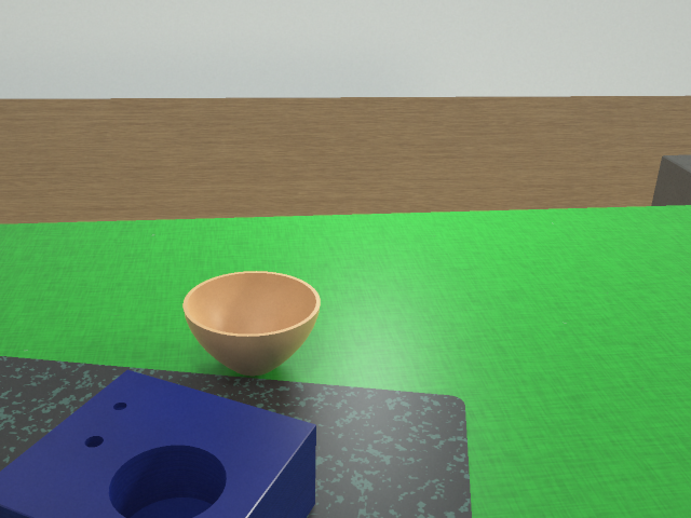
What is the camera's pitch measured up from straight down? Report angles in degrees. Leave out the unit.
65
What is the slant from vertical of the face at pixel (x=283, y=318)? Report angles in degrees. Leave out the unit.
35
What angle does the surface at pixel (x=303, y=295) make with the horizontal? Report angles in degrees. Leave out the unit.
77
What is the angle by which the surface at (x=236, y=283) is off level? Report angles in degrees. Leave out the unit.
78
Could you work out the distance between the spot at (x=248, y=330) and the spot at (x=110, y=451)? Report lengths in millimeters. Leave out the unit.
190
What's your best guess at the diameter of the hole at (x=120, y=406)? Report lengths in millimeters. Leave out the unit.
7
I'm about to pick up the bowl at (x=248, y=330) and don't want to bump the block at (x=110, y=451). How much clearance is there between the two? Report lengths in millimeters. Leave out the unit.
60
